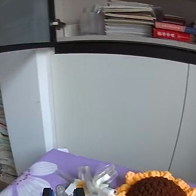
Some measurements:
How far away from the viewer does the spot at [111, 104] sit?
70.7 centimeters or so.
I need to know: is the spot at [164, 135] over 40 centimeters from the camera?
Yes
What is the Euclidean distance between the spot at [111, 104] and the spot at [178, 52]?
Just about 32.0 centimeters.
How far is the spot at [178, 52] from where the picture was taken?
About 60.5 centimeters.
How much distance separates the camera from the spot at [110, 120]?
I'd estimate 72.5 centimeters.
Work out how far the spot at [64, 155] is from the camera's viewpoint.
Somewhere near 57.1 centimeters.
